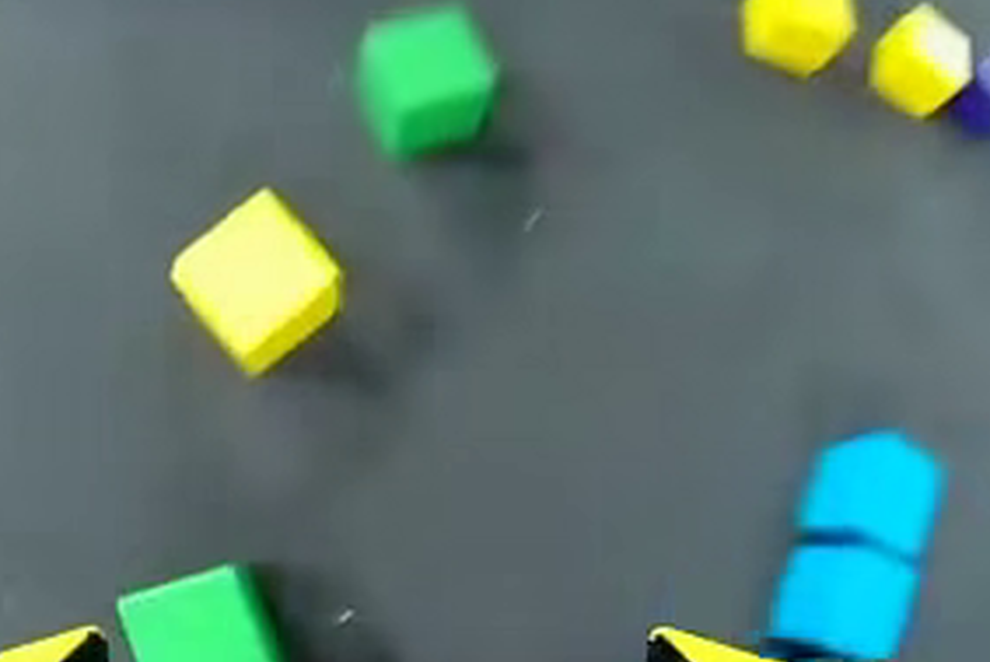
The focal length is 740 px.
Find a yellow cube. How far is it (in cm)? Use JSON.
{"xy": [260, 281], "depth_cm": 17.5}
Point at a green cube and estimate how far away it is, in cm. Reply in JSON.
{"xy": [197, 632], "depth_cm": 15.9}
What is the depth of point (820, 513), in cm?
20.2
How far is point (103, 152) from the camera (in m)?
0.212
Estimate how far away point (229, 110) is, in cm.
21.8
